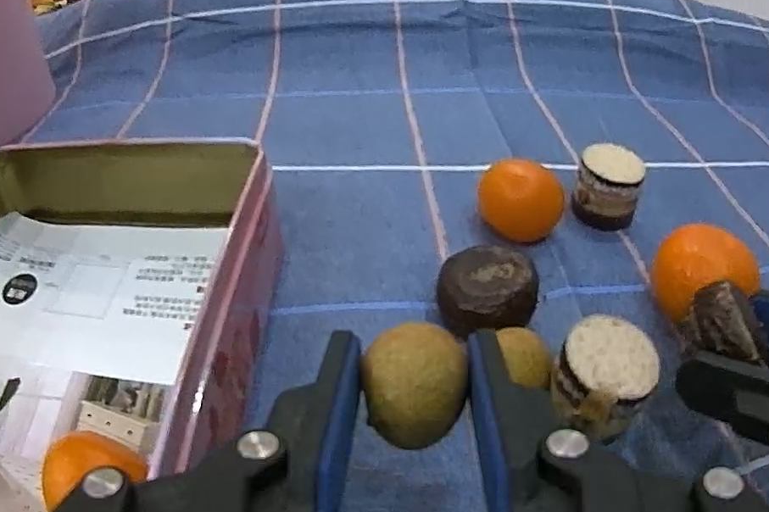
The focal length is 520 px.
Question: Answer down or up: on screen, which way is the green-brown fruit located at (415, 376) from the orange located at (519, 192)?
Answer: down

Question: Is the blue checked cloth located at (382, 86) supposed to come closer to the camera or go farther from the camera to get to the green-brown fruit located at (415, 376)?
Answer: closer

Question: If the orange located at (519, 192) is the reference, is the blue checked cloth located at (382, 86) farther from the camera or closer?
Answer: farther

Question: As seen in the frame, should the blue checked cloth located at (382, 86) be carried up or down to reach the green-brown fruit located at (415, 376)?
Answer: down

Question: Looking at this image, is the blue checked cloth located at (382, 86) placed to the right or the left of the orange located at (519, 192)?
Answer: left

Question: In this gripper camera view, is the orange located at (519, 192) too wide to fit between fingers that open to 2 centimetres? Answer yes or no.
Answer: yes

